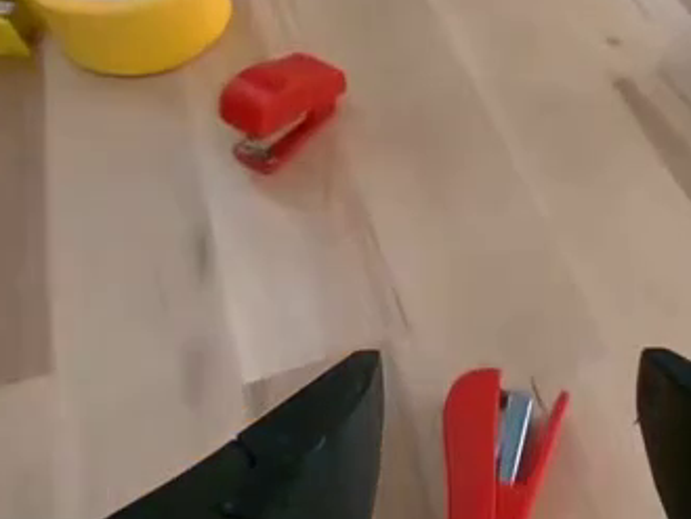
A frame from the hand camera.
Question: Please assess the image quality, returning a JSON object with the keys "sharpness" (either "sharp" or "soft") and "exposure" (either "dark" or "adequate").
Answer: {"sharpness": "soft", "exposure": "adequate"}

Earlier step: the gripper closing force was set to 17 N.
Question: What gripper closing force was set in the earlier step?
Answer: 17 N

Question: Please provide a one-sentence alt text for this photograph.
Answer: Two red staplers and a yellow roll-shaped object rest on a light wooden surface, with dark gripper fingers in the foreground.

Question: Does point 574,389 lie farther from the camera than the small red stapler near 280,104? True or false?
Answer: False

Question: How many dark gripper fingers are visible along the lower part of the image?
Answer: Two fingers

